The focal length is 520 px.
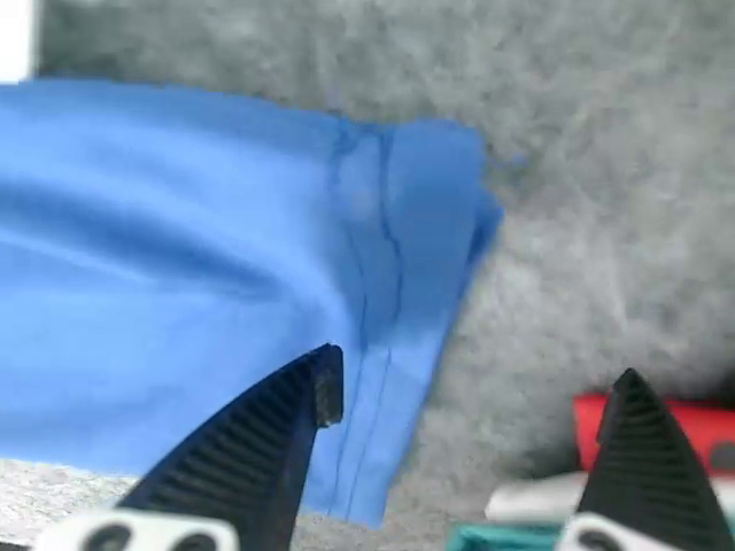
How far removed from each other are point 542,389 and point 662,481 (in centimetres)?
5.7

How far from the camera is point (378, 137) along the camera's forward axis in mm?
98

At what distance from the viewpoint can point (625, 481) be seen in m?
0.086

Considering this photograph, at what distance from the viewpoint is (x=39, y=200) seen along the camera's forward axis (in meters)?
0.113

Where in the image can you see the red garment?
[689,419]

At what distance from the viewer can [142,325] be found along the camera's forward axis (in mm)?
137

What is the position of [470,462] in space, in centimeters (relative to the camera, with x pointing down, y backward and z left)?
(6.0, -16.8, -3.0)

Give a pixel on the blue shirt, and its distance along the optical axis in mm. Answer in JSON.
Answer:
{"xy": [173, 230], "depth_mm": 117}

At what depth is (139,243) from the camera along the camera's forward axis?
4.67 inches

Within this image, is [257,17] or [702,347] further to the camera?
[702,347]

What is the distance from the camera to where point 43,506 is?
0.223 meters

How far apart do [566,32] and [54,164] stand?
0.101m

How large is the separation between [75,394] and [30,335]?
2.7 centimetres

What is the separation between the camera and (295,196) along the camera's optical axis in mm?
107

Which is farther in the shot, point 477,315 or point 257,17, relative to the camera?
point 477,315

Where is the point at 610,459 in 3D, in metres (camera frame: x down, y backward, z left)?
(0.032, -0.092, -0.041)

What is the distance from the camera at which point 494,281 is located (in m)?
0.118

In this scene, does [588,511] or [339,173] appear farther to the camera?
[339,173]

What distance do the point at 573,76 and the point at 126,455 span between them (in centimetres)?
17.3
